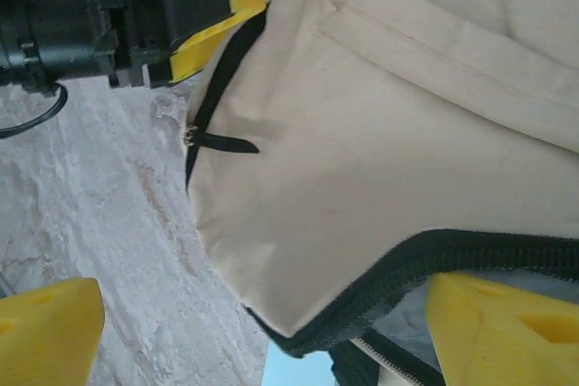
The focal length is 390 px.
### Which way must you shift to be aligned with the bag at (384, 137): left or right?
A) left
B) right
B)

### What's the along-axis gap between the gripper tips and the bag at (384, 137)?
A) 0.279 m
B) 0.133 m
B)

